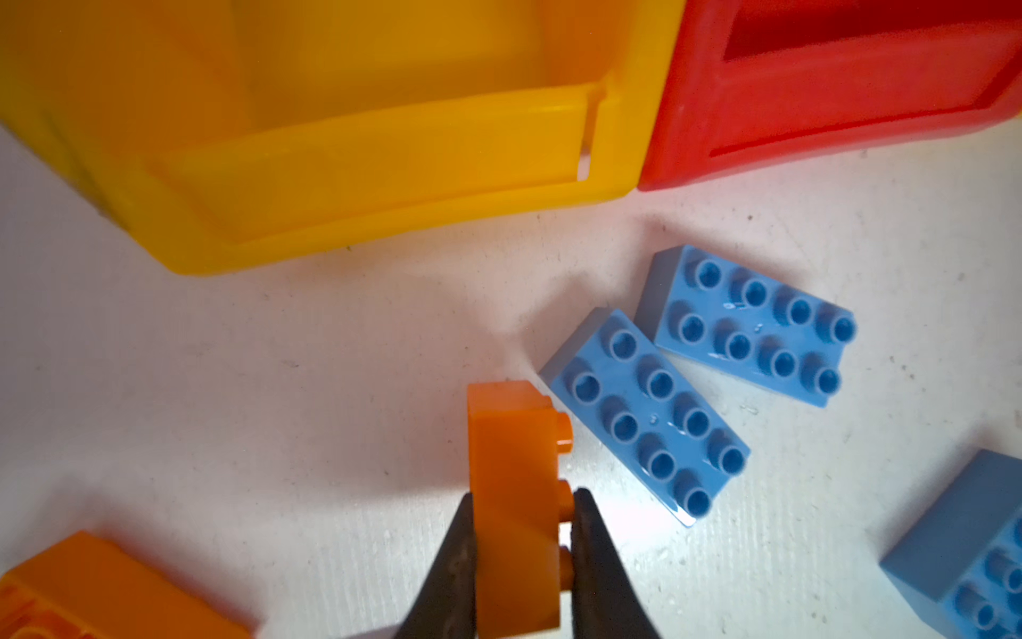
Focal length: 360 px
Q: If the orange lego at 530,584 is struck on the side facing away from the blue brick at 718,313, which way does it get knocked from the camera's view, right or left?
A: Right.
Q: Is pulling the blue brick at 718,313 to the right in the photo a way to move it away from the orange lego at 530,584?
A: Yes.
Q: Suppose a robot must pull the red container at 796,78, not push it, so it lines up with the image centre. Which side of the red container at 796,78 should the gripper hold, right or left?
A: Left.
